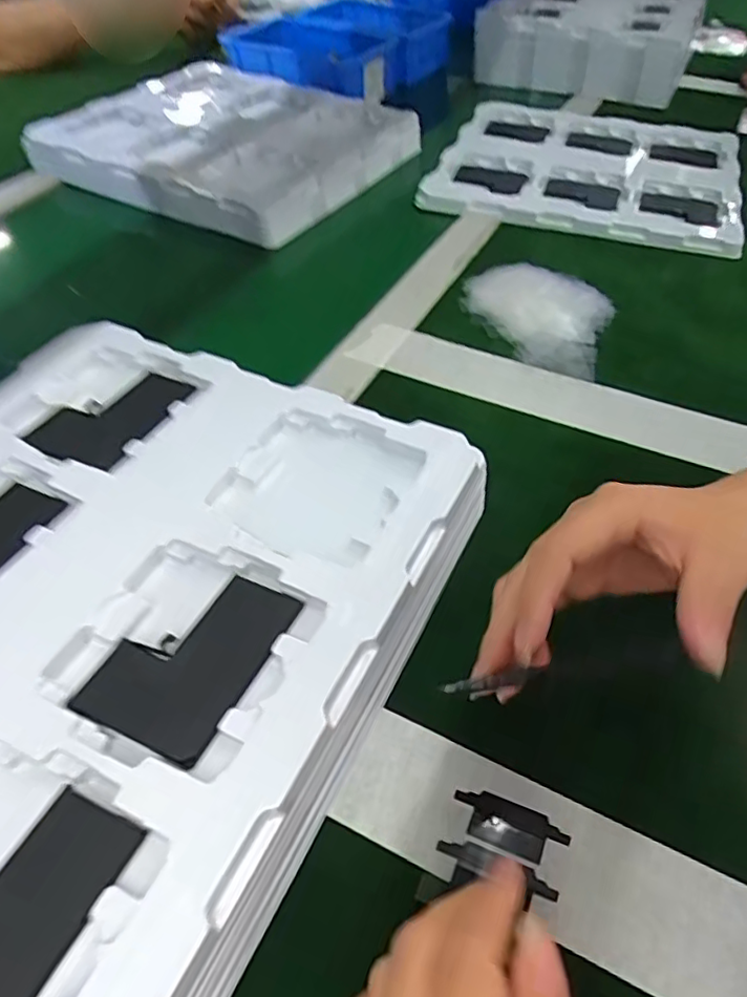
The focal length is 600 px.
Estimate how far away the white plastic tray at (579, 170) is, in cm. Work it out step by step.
Endpoints: (419, 181), (745, 234)
Actual size ≈ 36.3 cm
Size in pixels = sqrt((745 - 419)^2 + (234 - 181)^2) = 330 px
Distance from the camera = focal length * actual size / size in pixels = 600 * 36.3 / 330 = 66.0 cm
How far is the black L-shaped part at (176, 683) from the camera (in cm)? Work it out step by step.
Endpoints: (241, 576), (128, 739)
Actual size ≈ 8.3 cm
Size in pixels = sqrt((241 - 128)^2 + (739 - 576)^2) = 198 px
Distance from the camera = focal length * actual size / size in pixels = 600 * 8.3 / 198 = 25.2 cm
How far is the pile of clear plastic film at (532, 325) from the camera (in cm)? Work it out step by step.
Endpoints: (462, 287), (604, 330)
Actual size ≈ 12.1 cm
Size in pixels = sqrt((604 - 462)^2 + (330 - 287)^2) = 148 px
Distance from the camera = focal length * actual size / size in pixels = 600 * 12.1 / 148 = 49.1 cm
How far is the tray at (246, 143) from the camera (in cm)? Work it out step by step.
Endpoints: (22, 145), (420, 130)
Actual size ≈ 43.9 cm
Size in pixels = sqrt((420 - 22)^2 + (145 - 130)^2) = 398 px
Distance from the camera = focal length * actual size / size in pixels = 600 * 43.9 / 398 = 66.2 cm
